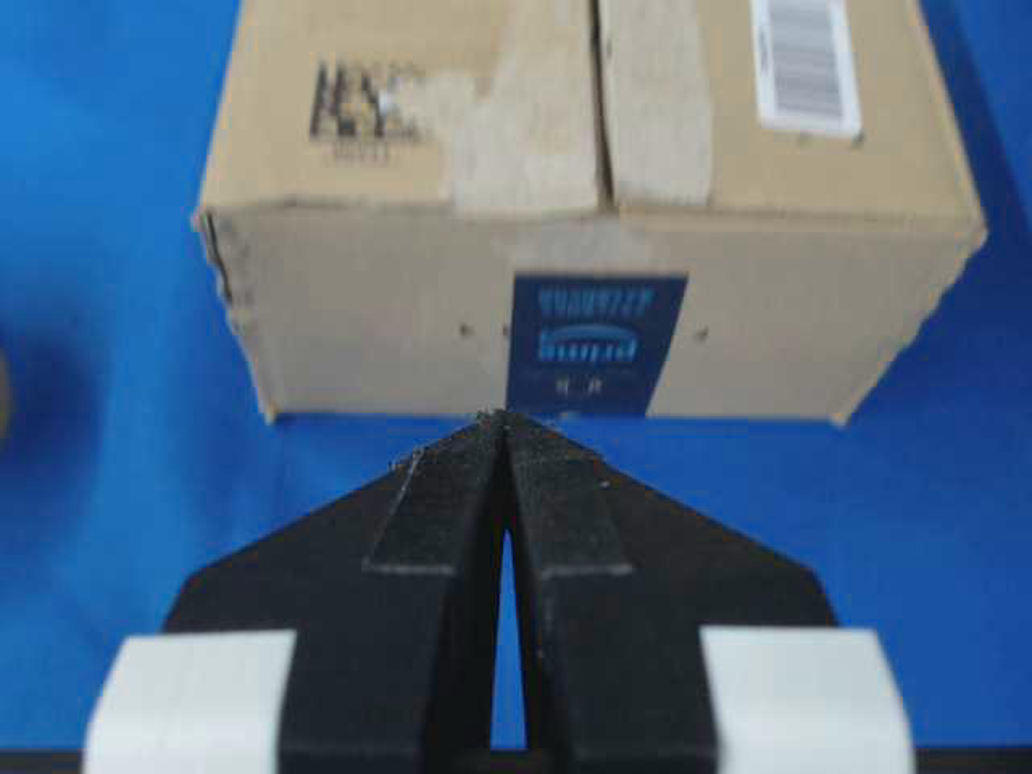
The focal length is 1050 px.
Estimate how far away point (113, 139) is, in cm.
40.8
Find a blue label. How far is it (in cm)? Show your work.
Location: (592, 337)
Opposite edges: (512, 344), (668, 346)
Apparent span = sqrt((668 - 512)^2 + (346 - 344)^2) = 156 px
Physical span ≈ 4.7 cm
Depth = focal length * physical span / apparent span = 1050 * 4.7 / 156 = 31.6 cm
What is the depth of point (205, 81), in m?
0.43
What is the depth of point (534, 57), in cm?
28.6
